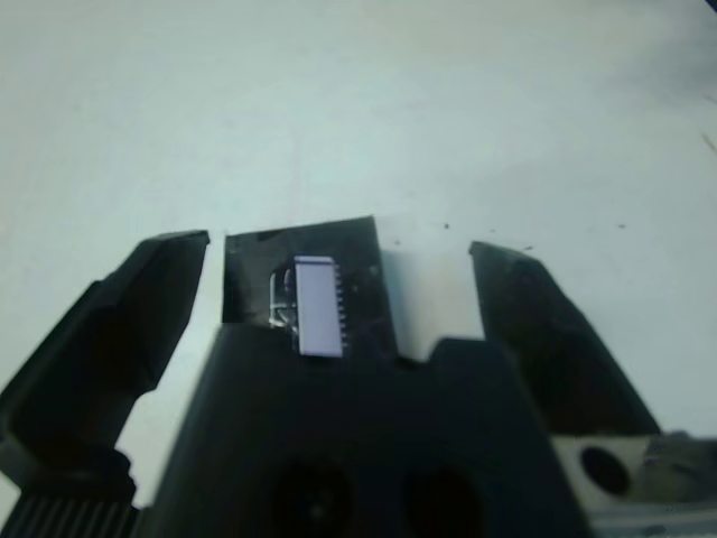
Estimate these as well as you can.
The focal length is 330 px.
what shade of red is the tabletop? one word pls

White

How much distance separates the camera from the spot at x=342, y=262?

Looks like 110 mm.

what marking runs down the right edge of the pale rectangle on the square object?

A row of short, light tick-like marks runs down that edge.

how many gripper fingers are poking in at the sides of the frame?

There are two gripper fingers, one on each side.

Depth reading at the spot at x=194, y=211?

I'd estimate 153 mm.

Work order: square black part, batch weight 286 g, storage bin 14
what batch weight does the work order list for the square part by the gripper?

286 g

